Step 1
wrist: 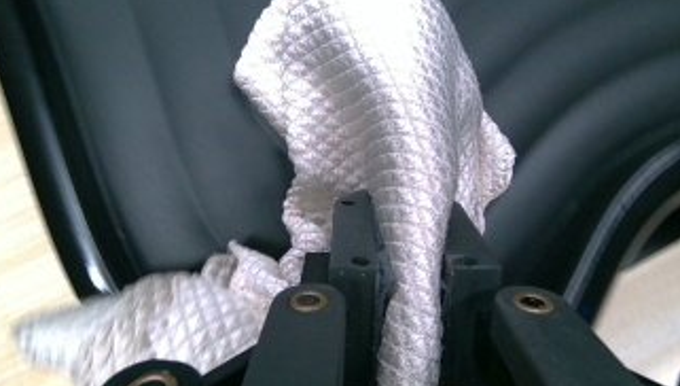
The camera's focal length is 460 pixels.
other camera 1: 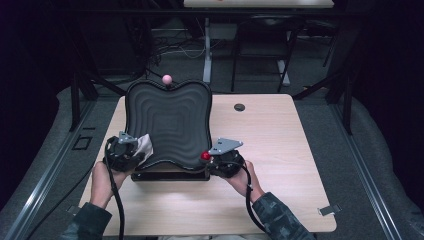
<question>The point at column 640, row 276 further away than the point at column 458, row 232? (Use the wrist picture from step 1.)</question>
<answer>yes</answer>
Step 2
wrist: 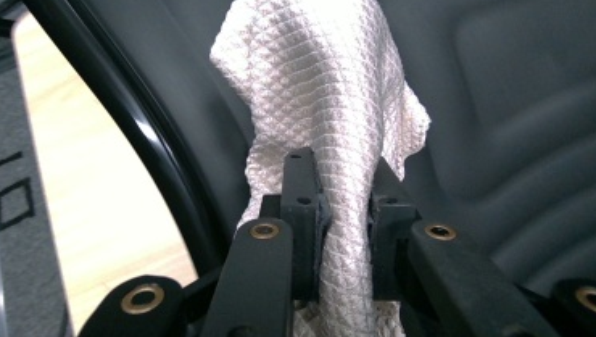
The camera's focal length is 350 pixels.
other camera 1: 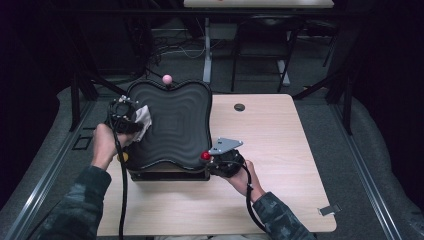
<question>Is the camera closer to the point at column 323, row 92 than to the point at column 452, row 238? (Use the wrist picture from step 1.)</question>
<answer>no</answer>
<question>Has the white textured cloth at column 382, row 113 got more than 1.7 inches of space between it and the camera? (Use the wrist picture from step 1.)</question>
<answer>yes</answer>
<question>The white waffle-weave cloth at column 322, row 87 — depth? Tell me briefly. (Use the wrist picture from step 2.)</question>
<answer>Roughly 3.8 inches from the viewpoint.</answer>
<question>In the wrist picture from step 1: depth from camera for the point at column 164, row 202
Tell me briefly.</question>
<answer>9.1 inches from the camera.</answer>
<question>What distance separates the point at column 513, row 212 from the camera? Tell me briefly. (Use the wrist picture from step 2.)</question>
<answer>I'd estimate 9.0 inches.</answer>
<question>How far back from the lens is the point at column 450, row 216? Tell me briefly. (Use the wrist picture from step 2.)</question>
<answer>Around 8.9 inches.</answer>
